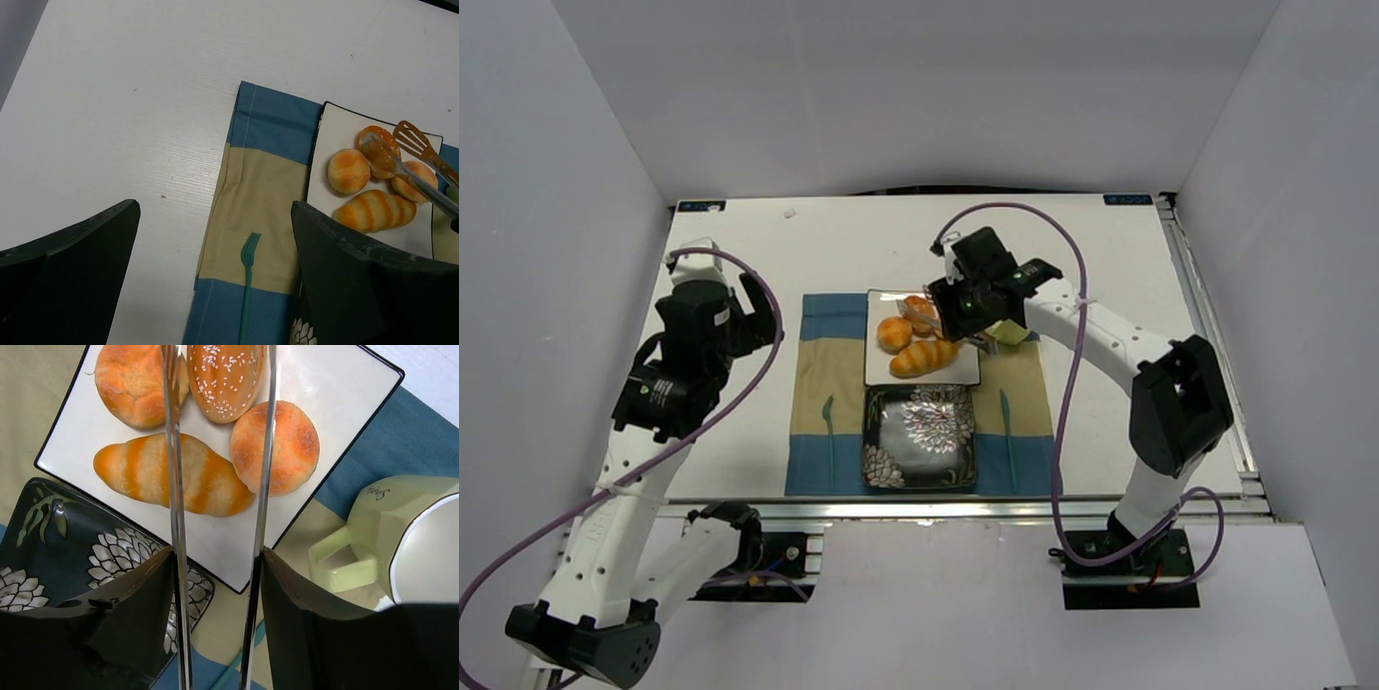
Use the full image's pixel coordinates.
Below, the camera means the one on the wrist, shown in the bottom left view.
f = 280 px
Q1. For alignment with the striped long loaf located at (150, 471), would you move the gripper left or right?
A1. Should be left.

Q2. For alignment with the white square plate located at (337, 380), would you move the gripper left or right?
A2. Should be right.

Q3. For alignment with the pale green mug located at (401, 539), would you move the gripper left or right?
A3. Should be right.

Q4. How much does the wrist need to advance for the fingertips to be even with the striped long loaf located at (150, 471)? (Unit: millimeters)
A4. 79 millimeters from the fingertips.

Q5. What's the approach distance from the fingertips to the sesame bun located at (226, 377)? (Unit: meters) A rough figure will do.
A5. 0.10 meters from the fingertips.

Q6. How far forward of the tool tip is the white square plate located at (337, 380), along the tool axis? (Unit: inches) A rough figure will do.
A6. Around 5 inches to go.

